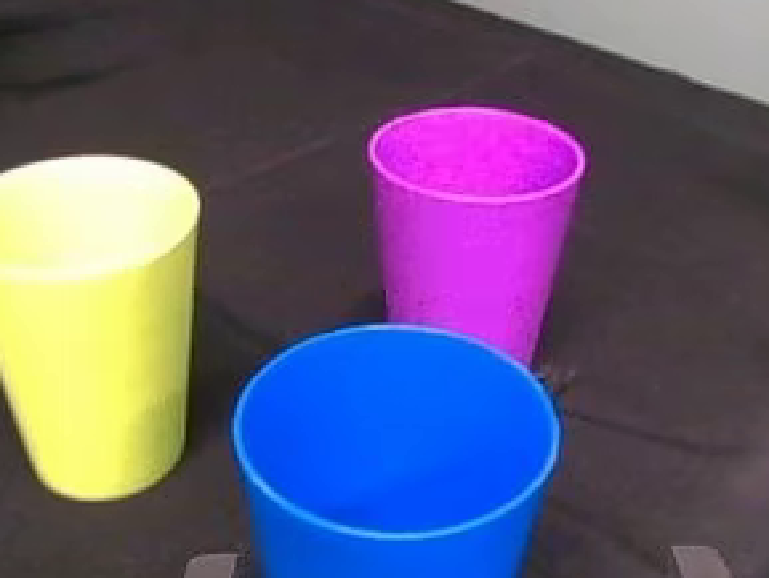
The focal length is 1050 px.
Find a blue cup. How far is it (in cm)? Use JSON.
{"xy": [397, 448], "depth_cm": 24.2}
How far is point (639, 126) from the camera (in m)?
0.527
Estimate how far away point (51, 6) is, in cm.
65.5
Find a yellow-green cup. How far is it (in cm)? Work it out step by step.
Position in the image: (73, 249)
Opposite edges: (51, 160), (167, 472)
Span in pixels = √((167 - 51)² + (472 - 160)²) = 333 px
Actual span ≈ 9.4 cm
Depth = focal length · actual span / span in pixels = 1050 · 9.4 / 333 = 29.6 cm
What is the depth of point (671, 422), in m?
0.333
